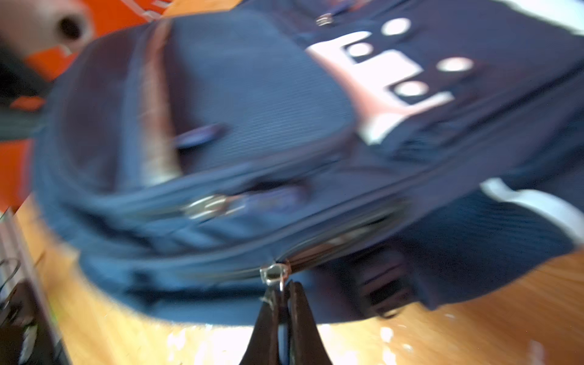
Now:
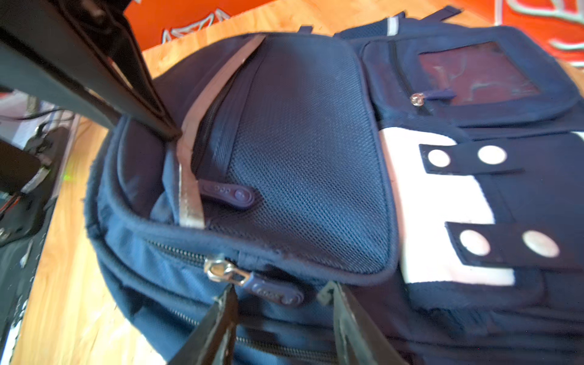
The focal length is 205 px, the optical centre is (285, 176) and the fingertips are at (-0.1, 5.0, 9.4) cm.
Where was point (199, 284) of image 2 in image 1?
[201, 235]
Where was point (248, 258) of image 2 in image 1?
[227, 182]
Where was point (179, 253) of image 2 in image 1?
[164, 212]
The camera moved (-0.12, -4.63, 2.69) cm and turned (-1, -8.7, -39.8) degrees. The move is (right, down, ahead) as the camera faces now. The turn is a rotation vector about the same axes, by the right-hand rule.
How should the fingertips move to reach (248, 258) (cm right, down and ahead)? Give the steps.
Match in image 1: (227, 182)
Lens distortion: small
Without the rotation = (227, 182) rotated by (1, 8.7, 39.8) degrees = (267, 151)
Disparity in y = 151 - 258 = -107 px
Pixels from centre = 151 - 176 = -25 px
Depth = (focal length · move down - pixels from centre · move ahead) / disparity = (205 · (-4.63) - (-25) · 2.69) / (-107) = (-949.15 - (-67.25)) / (-107) = -881.9 / (-107) = 8.2 cm
Right of the camera ≈ -1.5 cm
Down from the camera ≈ 3.1 cm
From the fingertips = (right, down, depth) - fingertips = (-1.5, 3.1, 8.2) - (-0.1, 5.0, 9.4) = (-1.4, -1.9, -1.2) cm
Between the fingers? no
